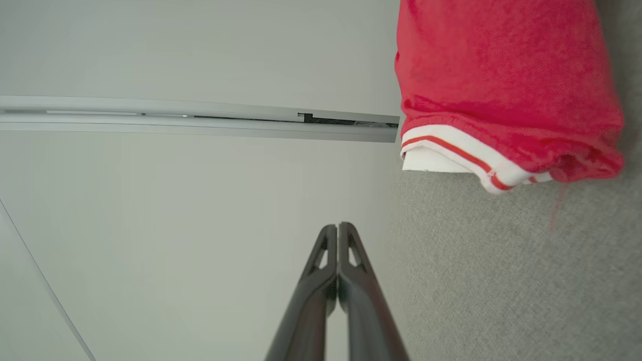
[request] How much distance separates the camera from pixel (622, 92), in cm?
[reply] ~11.2cm
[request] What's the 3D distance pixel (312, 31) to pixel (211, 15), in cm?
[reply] ~16.2cm
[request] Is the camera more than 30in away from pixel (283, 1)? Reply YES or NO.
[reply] NO
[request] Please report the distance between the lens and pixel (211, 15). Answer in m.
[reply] ~0.443m
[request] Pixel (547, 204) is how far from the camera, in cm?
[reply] ~14.9cm
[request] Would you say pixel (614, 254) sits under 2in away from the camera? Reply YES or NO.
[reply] NO
